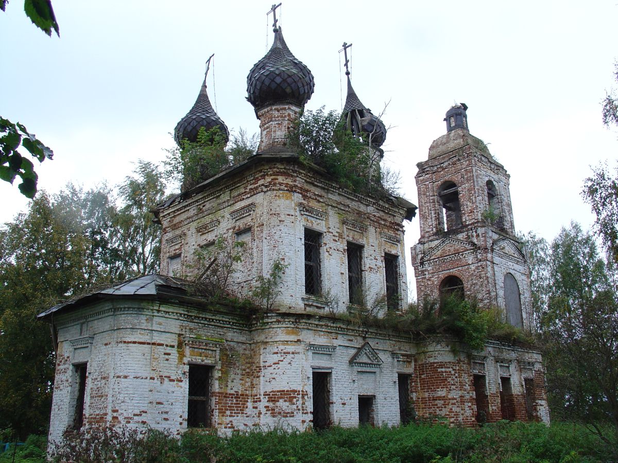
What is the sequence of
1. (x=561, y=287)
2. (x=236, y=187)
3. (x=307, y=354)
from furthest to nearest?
(x=561, y=287), (x=236, y=187), (x=307, y=354)

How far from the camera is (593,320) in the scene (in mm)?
9859

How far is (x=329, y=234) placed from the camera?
37.8 ft

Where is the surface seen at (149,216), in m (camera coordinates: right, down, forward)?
(-6.33, -0.60, 21.06)

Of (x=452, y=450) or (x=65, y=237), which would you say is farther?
(x=65, y=237)

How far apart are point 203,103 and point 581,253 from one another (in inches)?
808

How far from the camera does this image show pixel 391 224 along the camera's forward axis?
1326 cm

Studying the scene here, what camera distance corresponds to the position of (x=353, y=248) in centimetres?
1229

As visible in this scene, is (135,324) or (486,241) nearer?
(135,324)

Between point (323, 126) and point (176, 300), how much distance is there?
5110mm

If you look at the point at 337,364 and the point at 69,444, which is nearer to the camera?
the point at 69,444

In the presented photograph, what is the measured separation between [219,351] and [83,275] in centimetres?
1176

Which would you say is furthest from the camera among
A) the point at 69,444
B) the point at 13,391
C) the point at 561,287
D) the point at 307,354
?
the point at 561,287

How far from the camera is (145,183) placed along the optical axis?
21.5 metres

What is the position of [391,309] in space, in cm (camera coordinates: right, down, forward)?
(186, 176, 1195)

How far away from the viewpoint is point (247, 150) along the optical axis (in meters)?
12.5

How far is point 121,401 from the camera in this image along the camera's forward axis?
8.39 metres

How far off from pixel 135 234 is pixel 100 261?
1.96 metres

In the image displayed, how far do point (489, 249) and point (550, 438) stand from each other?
38.8 feet

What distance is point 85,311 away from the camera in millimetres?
9680

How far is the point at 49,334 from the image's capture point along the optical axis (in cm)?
1859

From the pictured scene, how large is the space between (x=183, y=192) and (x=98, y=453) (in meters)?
6.60

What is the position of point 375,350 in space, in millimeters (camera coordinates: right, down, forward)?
(1403, 2517, 11289)
